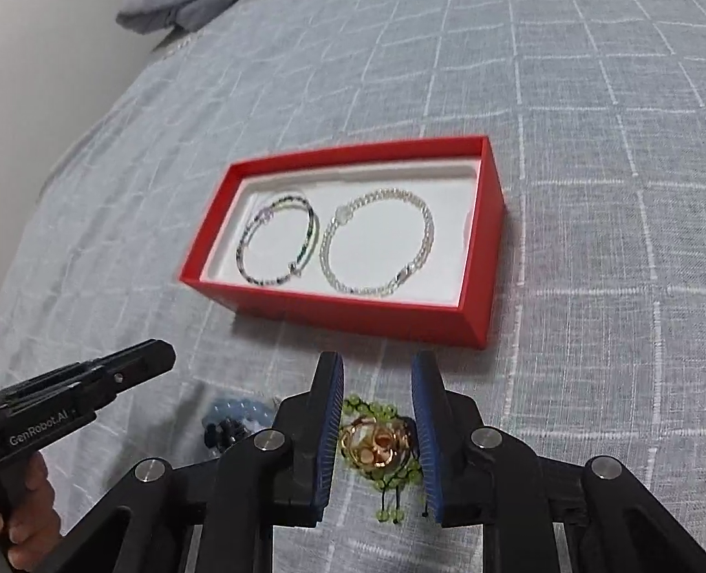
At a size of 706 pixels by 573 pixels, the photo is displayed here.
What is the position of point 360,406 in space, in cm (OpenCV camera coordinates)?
(0.4, 6.6, 21.3)

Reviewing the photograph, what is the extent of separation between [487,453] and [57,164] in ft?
3.720

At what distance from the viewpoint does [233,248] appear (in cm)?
26.4

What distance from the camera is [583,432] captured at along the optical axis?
0.155 meters

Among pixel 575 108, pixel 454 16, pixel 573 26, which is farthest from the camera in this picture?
pixel 454 16

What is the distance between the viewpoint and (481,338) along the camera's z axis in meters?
0.189

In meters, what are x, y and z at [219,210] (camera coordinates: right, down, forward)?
(-0.097, -0.054, 0.272)

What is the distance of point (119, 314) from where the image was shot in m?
0.369

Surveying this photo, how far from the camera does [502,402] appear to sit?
182 millimetres

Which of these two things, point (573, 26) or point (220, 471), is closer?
point (220, 471)

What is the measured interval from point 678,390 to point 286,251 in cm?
23.3

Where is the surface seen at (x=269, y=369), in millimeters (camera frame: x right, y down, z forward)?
(-55, 55, 254)

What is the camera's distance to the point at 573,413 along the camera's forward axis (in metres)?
0.161

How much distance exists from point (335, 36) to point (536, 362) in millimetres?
471

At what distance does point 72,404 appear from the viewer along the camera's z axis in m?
0.158

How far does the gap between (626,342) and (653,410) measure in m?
0.038

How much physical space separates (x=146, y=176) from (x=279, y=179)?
344 mm

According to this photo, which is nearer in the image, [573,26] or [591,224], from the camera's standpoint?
[591,224]

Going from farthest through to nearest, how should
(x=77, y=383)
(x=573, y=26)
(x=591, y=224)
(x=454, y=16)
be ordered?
(x=454, y=16)
(x=573, y=26)
(x=591, y=224)
(x=77, y=383)

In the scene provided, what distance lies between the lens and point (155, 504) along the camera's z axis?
0.195ft

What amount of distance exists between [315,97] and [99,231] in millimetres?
371

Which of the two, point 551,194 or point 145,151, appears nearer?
point 551,194

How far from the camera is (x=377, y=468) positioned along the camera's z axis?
19.2 centimetres
